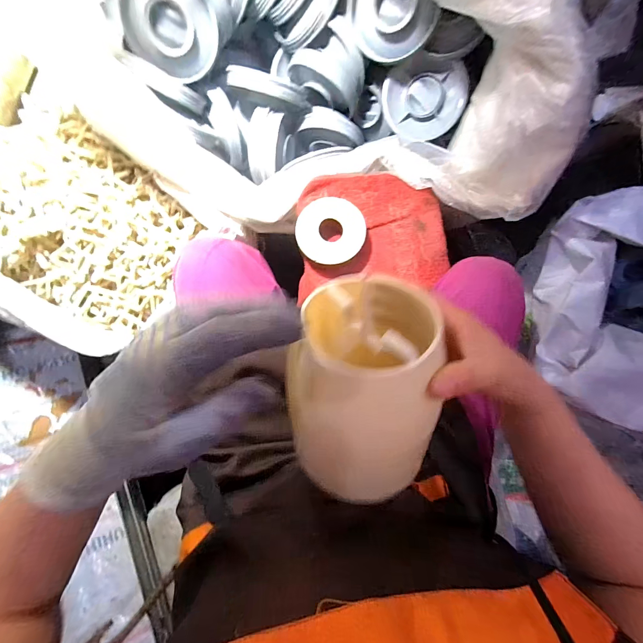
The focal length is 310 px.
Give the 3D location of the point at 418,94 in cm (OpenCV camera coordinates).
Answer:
(16.9, -39.4, 54.4)

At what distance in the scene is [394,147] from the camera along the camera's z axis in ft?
1.606

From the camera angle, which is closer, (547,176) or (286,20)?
(547,176)

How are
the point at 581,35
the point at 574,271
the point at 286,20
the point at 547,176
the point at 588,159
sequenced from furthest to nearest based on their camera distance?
the point at 588,159, the point at 286,20, the point at 574,271, the point at 547,176, the point at 581,35

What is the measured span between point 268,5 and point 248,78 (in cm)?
11.5

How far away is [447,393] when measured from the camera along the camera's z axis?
8.24 inches

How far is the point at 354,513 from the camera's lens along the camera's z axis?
326mm

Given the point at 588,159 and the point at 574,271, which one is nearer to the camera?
the point at 574,271

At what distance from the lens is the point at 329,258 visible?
45.3cm

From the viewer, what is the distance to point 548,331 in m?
0.494

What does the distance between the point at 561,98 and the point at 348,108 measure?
0.354 m

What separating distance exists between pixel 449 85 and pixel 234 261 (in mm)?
477

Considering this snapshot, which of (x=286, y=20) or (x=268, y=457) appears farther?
(x=286, y=20)

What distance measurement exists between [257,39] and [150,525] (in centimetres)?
99.5

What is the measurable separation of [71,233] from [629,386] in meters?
0.839

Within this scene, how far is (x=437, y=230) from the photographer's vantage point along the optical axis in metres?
0.478

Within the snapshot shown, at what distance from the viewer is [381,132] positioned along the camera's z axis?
62.4 centimetres

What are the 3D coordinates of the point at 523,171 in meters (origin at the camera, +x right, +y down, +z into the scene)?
(0.265, -0.198, 0.412)

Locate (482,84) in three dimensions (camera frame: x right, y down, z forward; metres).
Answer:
(0.241, -0.355, 0.469)

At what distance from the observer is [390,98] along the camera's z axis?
553mm

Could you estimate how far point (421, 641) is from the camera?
0.597ft

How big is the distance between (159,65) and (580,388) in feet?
2.728

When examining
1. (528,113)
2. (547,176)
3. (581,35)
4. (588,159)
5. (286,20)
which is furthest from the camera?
(588,159)
